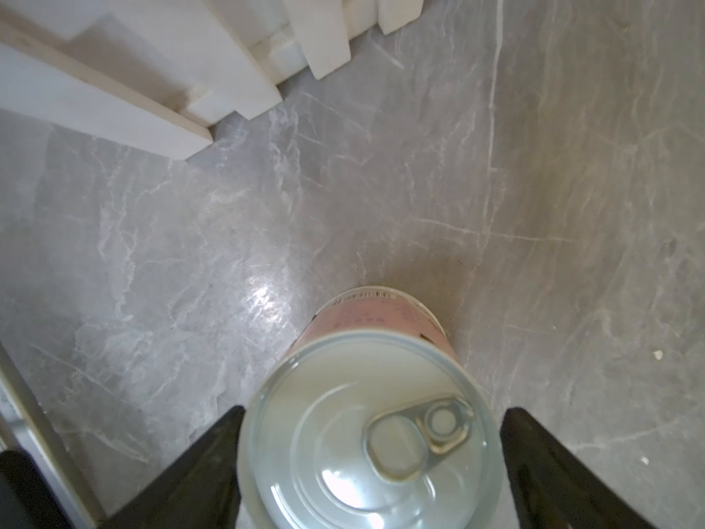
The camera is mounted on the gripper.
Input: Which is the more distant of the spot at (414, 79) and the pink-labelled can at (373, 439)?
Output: The spot at (414, 79)
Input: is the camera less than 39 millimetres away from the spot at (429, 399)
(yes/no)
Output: No
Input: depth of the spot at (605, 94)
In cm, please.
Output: 12.3 centimetres
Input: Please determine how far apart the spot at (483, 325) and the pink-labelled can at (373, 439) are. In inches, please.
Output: 3.2 inches
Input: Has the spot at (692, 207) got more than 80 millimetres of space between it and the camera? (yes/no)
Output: Yes
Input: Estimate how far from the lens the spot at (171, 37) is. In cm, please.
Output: 8.1 centimetres
